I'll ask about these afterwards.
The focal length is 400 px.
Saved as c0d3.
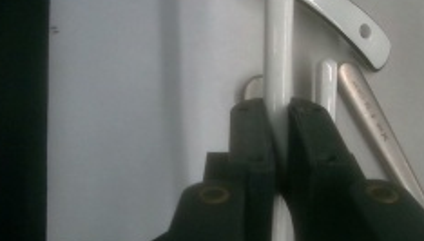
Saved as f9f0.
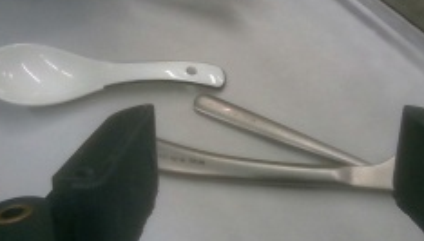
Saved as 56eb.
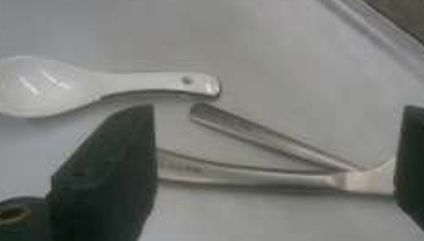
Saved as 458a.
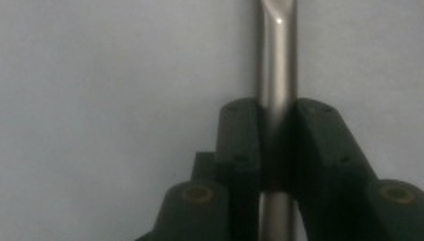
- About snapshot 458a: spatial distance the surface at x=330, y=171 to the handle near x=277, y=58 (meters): 0.034
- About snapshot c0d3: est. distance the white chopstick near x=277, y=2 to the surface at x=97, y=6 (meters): 0.093
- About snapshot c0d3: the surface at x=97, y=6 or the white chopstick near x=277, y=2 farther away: surface at x=97, y=6
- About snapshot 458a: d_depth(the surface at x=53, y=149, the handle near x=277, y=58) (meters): 0.025
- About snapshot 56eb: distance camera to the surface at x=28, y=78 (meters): 0.236
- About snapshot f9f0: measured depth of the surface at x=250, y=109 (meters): 0.227
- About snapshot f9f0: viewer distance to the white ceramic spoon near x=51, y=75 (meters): 0.232
